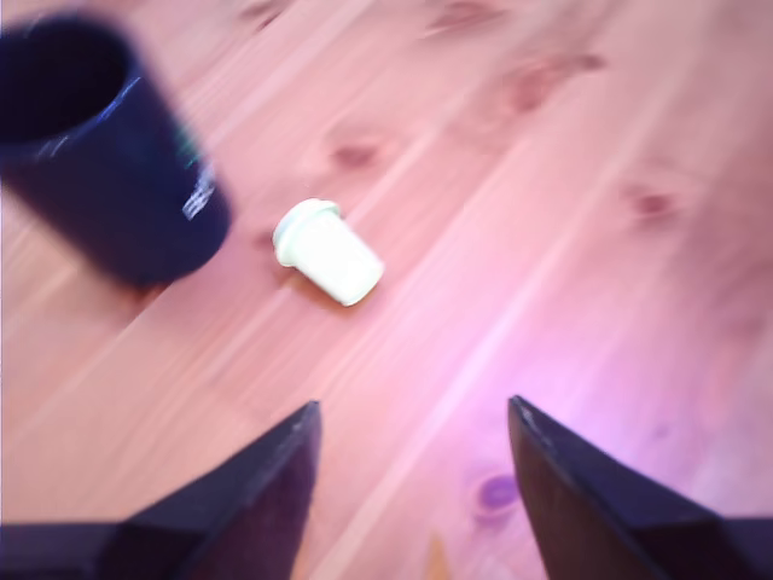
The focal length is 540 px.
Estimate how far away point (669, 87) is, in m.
0.297
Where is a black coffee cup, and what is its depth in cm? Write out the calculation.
Position in the image: (98, 156)
Edges: (24, 199), (165, 106)
Size in the image = sqrt((165 - 24)**2 + (199 - 106)**2) = 169 px
Actual size ~ 6.2 cm
Distance = focal length * actual size / size in the image = 540 * 6.2 / 169 = 19.8 cm
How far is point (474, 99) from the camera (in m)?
0.307
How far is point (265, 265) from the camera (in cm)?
26.7
